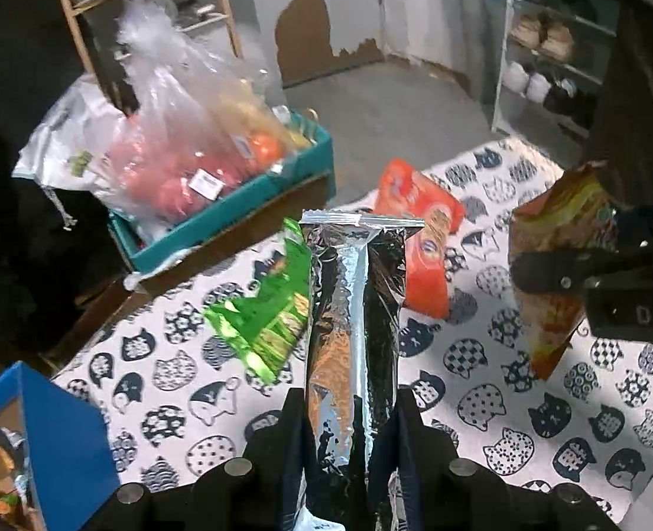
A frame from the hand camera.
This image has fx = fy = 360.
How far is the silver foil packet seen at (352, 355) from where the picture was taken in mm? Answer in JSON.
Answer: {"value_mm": 104}
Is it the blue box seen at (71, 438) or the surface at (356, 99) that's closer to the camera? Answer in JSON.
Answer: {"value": "blue box seen at (71, 438)"}
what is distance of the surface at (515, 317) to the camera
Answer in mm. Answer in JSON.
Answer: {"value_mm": 309}
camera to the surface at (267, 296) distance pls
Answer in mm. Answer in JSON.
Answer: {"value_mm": 293}
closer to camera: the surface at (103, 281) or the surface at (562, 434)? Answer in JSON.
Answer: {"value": "surface at (562, 434)"}
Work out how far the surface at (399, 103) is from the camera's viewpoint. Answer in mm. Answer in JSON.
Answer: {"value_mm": 1368}
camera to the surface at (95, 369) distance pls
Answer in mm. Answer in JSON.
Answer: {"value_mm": 298}
